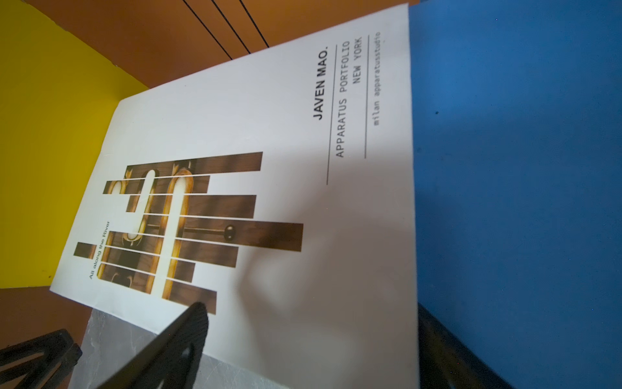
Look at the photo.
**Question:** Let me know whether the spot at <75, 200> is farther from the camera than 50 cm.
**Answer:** No

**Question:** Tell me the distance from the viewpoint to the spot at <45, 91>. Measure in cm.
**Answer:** Roughly 17.9 cm

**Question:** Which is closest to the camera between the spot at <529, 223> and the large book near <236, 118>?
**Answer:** The spot at <529, 223>

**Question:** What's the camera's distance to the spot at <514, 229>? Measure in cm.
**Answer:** Roughly 9.2 cm

